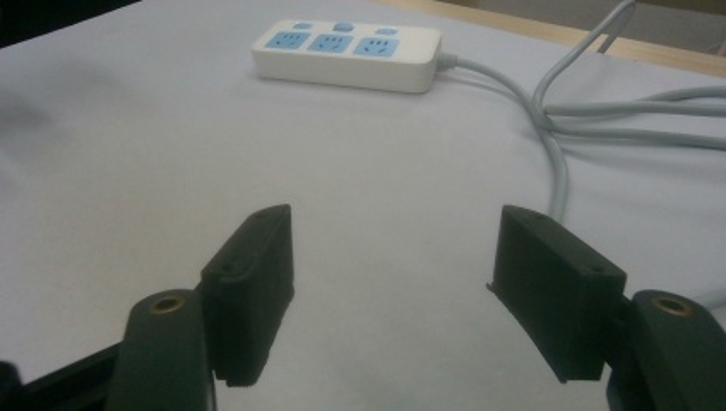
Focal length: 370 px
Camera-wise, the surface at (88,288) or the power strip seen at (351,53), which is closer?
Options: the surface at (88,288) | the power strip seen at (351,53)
the surface at (88,288)
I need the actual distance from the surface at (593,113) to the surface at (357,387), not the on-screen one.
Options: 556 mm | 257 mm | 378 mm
257 mm
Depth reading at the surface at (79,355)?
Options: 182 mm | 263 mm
182 mm
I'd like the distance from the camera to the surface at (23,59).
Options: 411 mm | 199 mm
411 mm
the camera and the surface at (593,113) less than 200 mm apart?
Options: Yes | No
No
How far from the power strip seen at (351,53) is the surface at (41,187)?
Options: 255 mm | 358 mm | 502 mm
255 mm
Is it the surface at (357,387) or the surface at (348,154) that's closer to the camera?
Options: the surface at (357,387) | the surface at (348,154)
the surface at (357,387)
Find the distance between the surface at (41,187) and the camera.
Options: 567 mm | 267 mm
267 mm
